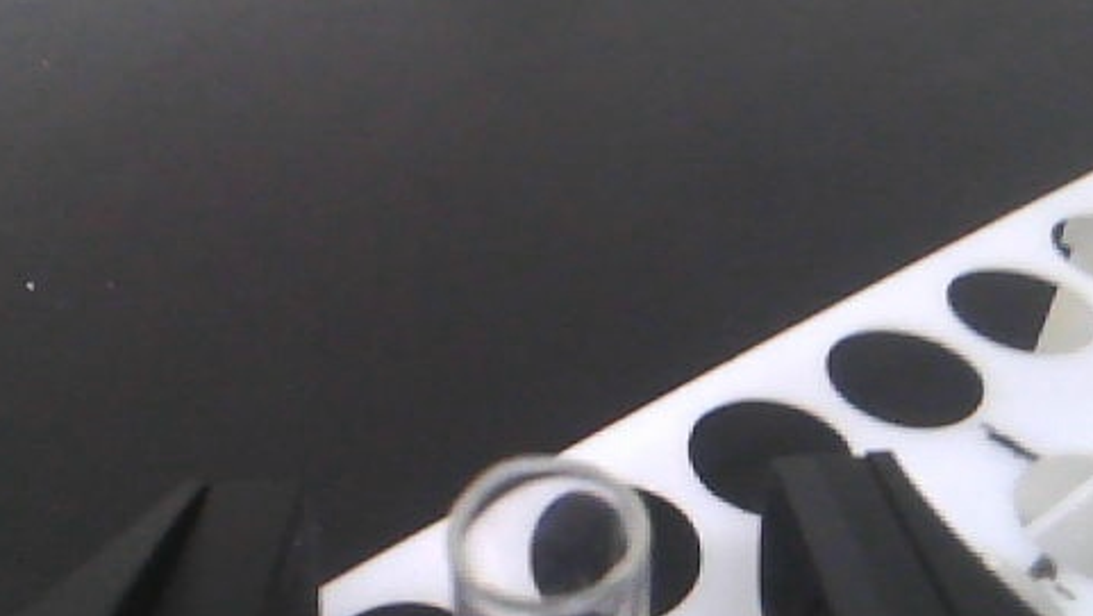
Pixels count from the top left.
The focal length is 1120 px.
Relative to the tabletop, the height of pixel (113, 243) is 0.0 inches.
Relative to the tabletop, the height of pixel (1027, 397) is 3.7 inches.
